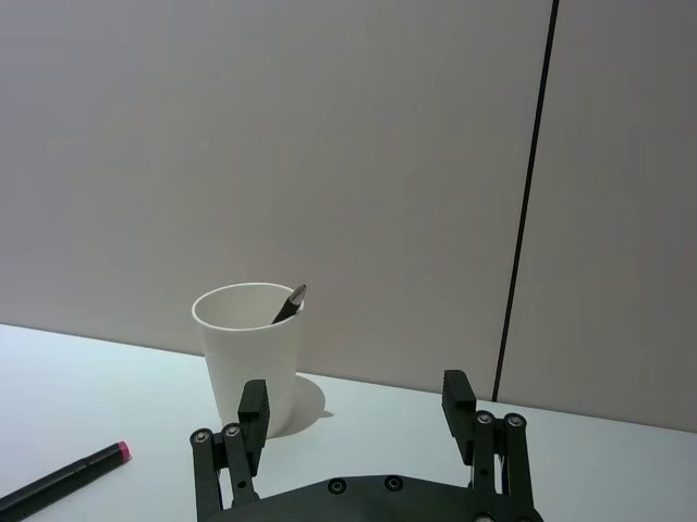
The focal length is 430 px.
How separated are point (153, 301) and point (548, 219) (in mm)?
407

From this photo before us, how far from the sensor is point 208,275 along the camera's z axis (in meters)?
0.445

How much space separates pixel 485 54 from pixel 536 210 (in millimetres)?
128

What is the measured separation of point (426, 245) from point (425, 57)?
0.153 meters

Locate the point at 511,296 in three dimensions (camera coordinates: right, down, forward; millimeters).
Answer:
(146, 31, 377)

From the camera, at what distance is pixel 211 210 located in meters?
0.420

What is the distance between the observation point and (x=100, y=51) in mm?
391

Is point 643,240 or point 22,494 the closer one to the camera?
point 22,494

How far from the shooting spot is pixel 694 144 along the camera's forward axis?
0.307 metres

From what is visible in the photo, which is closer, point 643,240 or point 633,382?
point 643,240

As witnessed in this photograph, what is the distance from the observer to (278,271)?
0.425 m

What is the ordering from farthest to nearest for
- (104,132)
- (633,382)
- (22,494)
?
(104,132) → (633,382) → (22,494)

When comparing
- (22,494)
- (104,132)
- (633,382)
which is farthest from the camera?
(104,132)

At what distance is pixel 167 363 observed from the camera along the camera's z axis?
46.2 centimetres

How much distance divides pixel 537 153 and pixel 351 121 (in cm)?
15.2

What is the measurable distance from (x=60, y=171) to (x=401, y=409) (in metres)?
0.422

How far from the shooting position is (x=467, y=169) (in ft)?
1.154

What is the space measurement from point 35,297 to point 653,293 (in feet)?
2.118

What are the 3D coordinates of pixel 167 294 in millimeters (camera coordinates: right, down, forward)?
(-194, 36, 466)

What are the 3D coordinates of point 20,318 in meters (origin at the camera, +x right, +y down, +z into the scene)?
(-0.405, 0.071, 0.528)

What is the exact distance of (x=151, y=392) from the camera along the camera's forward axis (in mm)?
420

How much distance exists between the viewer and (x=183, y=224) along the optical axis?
0.432 meters

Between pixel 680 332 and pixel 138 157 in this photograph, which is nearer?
pixel 680 332
